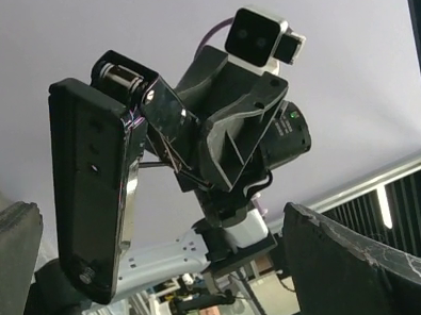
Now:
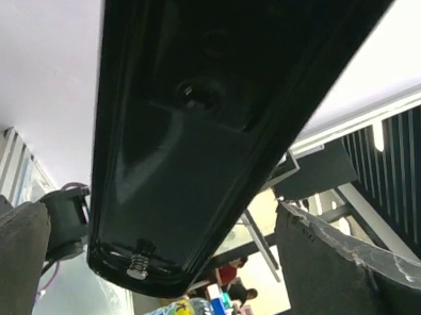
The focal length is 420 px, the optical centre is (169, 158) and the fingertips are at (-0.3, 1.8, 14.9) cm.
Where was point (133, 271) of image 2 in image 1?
[83, 276]
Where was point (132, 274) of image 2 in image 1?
[83, 278]
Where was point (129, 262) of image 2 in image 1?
[84, 271]
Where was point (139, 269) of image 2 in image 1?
[86, 276]
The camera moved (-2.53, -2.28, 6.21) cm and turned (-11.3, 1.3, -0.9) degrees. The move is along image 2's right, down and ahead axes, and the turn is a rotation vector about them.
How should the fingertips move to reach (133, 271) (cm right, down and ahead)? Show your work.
Same point in image 1: (83, 276)
Lens distortion: small
Corrected for the turn = (83, 276) rotated by (11.3, -1.3, 0.9) degrees = (75, 189)
Disparity in y = 189 - 271 = -82 px
Pixels from centre = 189 - 158 = 31 px
Depth = (focal length * move down - pixels from centre * move ahead) / disparity = (420 * (-2.28) - 31 * 6.21) / (-82) = (-957.6 - 192.51) / (-82) = -1150.11 / (-82) = 14.0 cm
Right of the camera = (x - centre x) * depth / focal length = (133 - 169) * 14.0 / 420 = -1.2 cm
Down from the camera = (y - centre y) * depth / focal length = (271 - 158) * 14.0 / 420 = 3.8 cm
From the fingertips = (right, down, depth) - fingertips = (-1.2, 3.8, 14.0) - (-0.3, 1.8, 14.9) = (-0.9, 2.0, -0.9) cm
If I closed now, would that point be between the fingertips? yes
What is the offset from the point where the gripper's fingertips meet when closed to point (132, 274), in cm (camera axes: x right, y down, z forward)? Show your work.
Same point in image 1: (83, 278)
Lens distortion: small
Corrected for the turn = (83, 278) rotated by (11.3, -1.3, 0.9) degrees = (75, 191)
Disparity in y = 191 - 274 = -83 px
Pixels from centre = 191 - 158 = 33 px
Depth = (focal length * move down - pixels from centre * move ahead) / disparity = (420 * (-2.28) - 33 * 6.21) / (-83) = (-957.6 - 204.93) / (-83) = -1162.53 / (-83) = 14.0 cm
Right of the camera = (x - centre x) * depth / focal length = (132 - 169) * 14.0 / 420 = -1.2 cm
Down from the camera = (y - centre y) * depth / focal length = (274 - 158) * 14.0 / 420 = 3.9 cm
From the fingertips = (right, down, depth) - fingertips = (-1.2, 3.9, 14.0) - (-0.3, 1.8, 14.9) = (-0.9, 2.1, -0.9) cm
If I closed now, would that point be between the fingertips? yes
